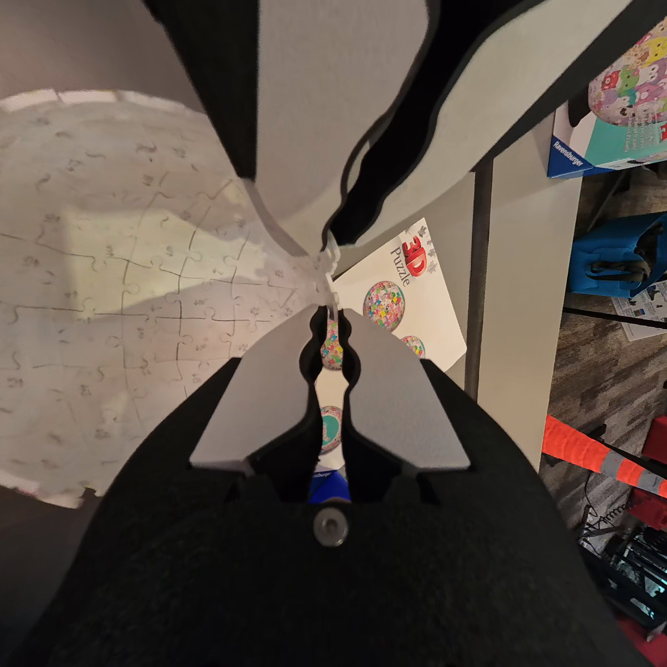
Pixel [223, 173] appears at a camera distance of 121 millimetres.
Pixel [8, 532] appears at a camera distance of 154 millimetres.
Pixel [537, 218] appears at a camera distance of 303 millimetres.
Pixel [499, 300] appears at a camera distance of 305 millimetres.
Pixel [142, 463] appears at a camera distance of 62 millimetres.
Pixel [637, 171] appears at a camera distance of 1616 millimetres.
